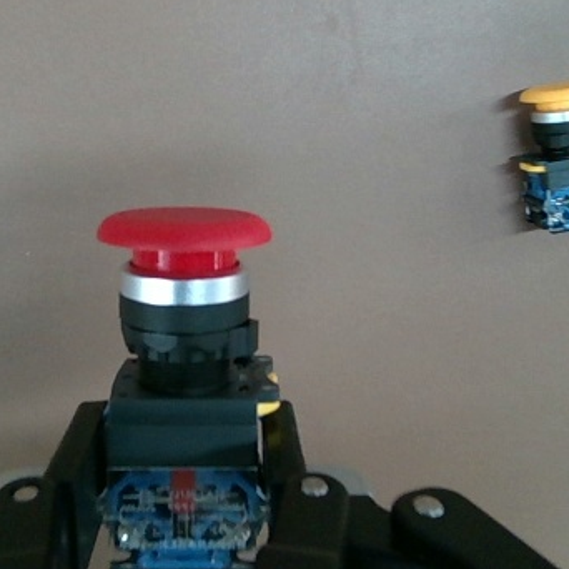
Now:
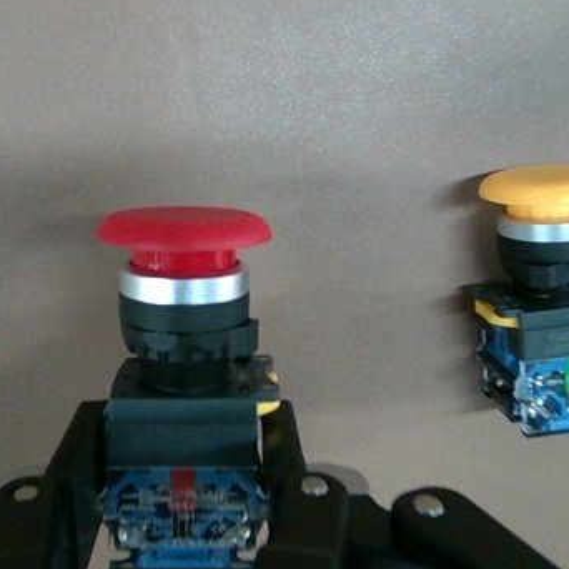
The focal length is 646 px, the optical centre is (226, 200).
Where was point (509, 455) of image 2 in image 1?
[544, 257]
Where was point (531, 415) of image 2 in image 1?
[554, 221]
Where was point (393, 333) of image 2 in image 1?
[472, 186]
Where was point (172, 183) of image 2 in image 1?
[342, 104]
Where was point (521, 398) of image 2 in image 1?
[548, 211]
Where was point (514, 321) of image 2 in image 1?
[543, 168]
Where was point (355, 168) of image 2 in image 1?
[446, 90]
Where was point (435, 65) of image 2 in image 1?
[490, 28]
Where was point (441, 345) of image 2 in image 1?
[500, 192]
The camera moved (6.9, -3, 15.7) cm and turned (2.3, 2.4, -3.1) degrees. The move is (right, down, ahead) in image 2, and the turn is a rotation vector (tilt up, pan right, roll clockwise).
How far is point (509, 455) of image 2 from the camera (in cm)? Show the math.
In image 1: (544, 257)
Lens distortion: small
With the camera's turn undone = (544, 257) rotated by (-2.3, -2.4, 3.1) degrees = (508, 298)
Parallax in y = 298 - 455 = -157 px
Pixels from centre = 298 - 200 = 98 px
Depth = (focal length * move down - pixels from centre * move ahead) / parallax = (646 * (-3) - 98 * 15.7) / (-157) = (-1938 - 1538.6) / (-157) = -3476.6 / (-157) = 22.1 cm
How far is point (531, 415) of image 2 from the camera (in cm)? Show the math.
In image 1: (554, 221)
Lens distortion: small
With the camera's turn undone = (554, 221) rotated by (-2.3, -2.4, 3.1) degrees = (519, 263)
Parallax in y = 263 - 415 = -152 px
Pixels from centre = 263 - 200 = 63 px
Depth = (focal length * move down - pixels from centre * move ahead) / parallax = (646 * (-3) - 63 * 15.7) / (-152) = (-1938 - 989.1) / (-152) = -2927.1 / (-152) = 19.3 cm
